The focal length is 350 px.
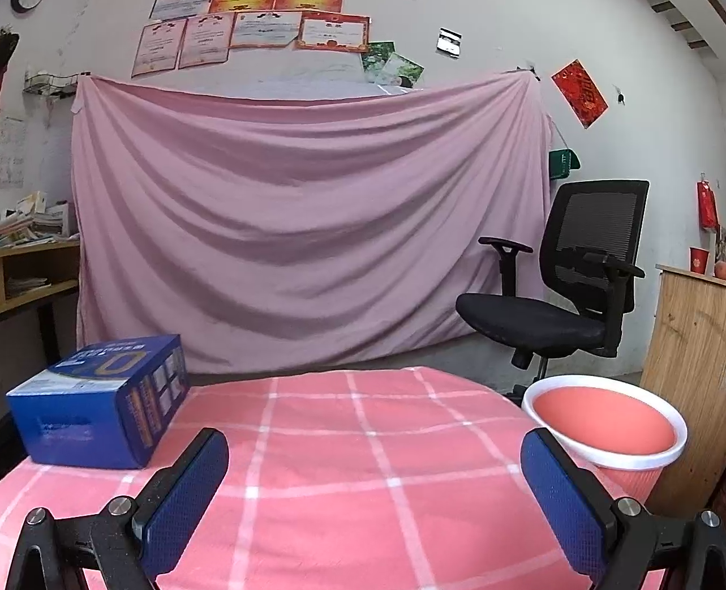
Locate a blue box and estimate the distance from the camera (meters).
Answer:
(103,403), 0.205 meters

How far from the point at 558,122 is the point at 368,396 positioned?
1.640 metres

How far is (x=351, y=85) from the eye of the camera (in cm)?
114.6

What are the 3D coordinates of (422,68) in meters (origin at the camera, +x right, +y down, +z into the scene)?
(0.235, -0.932, 1.189)

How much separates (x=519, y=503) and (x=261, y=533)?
185mm

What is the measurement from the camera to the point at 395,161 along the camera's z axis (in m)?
1.201

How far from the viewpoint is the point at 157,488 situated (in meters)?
0.068

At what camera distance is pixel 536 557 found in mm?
145

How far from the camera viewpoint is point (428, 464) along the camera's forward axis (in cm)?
26.3

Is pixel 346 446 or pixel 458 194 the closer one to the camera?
pixel 346 446

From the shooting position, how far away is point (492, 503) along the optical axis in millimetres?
207

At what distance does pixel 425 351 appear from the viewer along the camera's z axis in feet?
4.534

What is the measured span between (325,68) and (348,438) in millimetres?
1296

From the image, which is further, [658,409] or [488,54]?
[488,54]

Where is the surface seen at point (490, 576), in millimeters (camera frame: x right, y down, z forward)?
(73, 157, 139)

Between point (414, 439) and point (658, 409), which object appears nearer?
point (414, 439)

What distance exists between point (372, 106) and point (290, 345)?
35.77 inches

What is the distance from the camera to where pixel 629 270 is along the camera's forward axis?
28.13 inches
